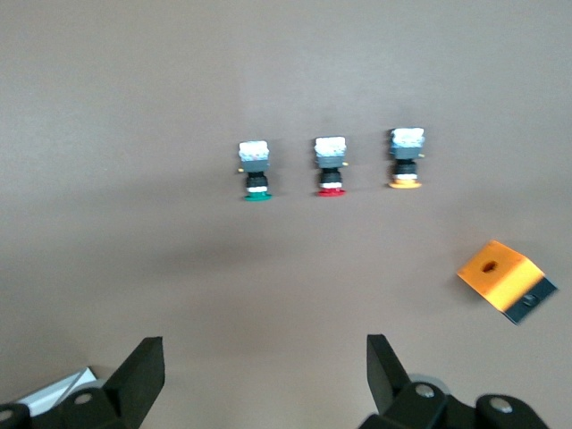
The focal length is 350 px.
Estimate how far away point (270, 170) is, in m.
0.47
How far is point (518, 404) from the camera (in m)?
0.10
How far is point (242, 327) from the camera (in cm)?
52.8
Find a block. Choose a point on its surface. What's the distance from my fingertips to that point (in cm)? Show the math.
Where the fingertips would meet: pixel (265, 341), depth: about 16.4 cm
Block: pixel (505, 277), depth: about 43.4 cm
Forward = object depth - fingertip depth = 43.4 - 16.4 = 27.0 cm
Right of the fingertips: about 28.6 cm
Down from the fingertips: about 1.8 cm
Straight-line distance = sqrt(forward^2 + right^2 + down^2) = sqrt(27.0^2 + 28.6^2 + 1.8^2) = 39.4 cm
